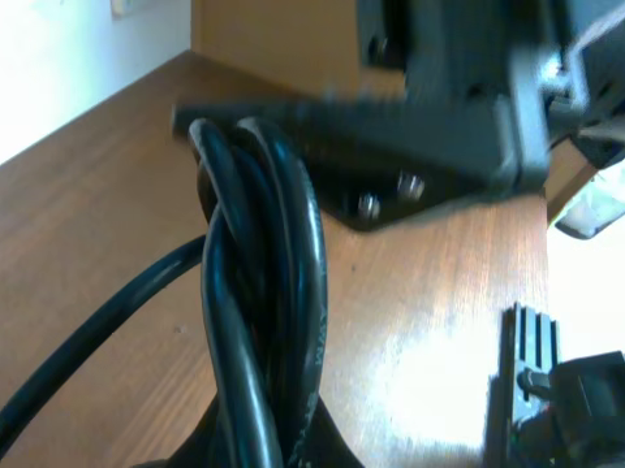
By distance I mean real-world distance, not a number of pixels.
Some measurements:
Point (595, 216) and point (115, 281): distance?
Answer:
Close to 231.0 cm.
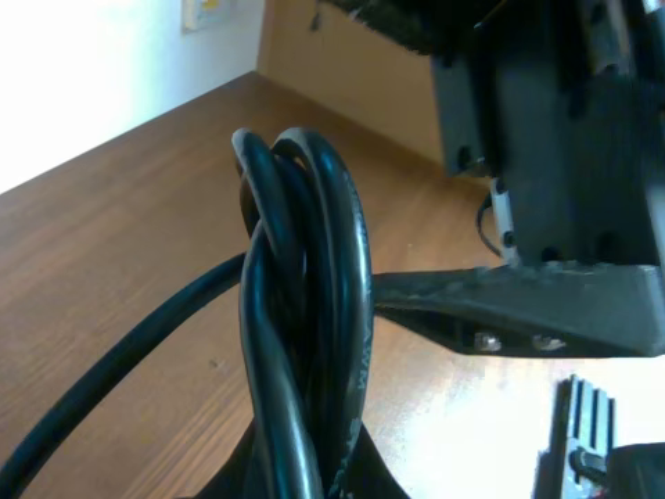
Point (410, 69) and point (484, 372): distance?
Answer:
Close to 55.4 cm.
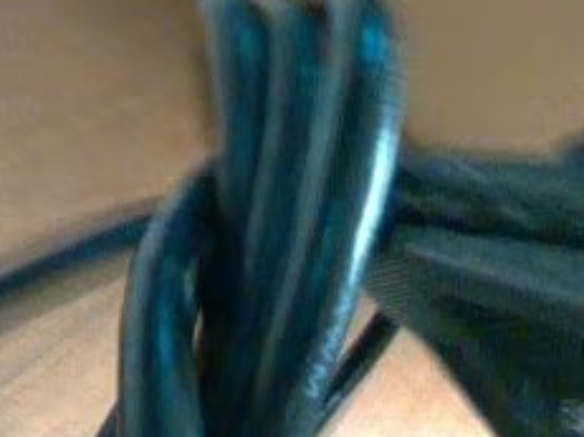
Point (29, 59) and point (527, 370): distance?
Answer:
Close to 56.1 cm.
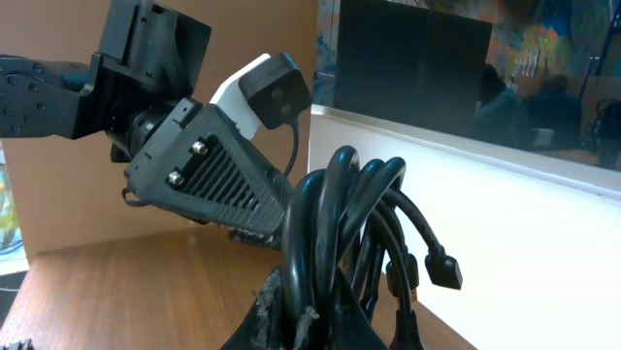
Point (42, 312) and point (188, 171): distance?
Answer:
Close to 70.4 cm.
